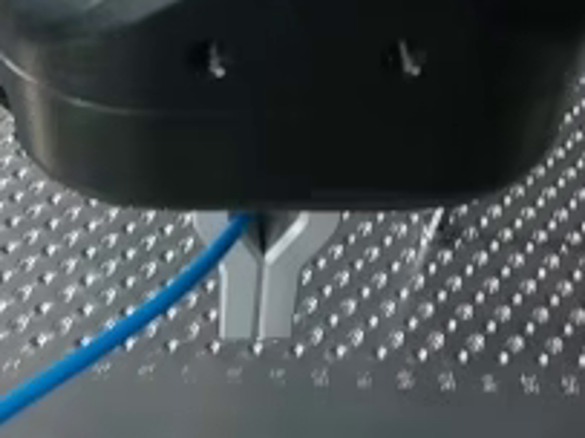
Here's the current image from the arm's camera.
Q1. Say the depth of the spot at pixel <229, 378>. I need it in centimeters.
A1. That's 38.9 cm.

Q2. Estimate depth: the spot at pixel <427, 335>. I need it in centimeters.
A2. About 43.4 cm from the camera.

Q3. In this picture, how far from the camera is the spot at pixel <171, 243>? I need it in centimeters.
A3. Estimated at 45.0 cm.

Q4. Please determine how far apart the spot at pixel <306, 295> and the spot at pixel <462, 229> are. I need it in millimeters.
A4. It comes to 112 mm.

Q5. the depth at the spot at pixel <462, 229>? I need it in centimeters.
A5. 50.3 cm from the camera.

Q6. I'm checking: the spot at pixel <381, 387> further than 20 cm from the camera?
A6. Yep

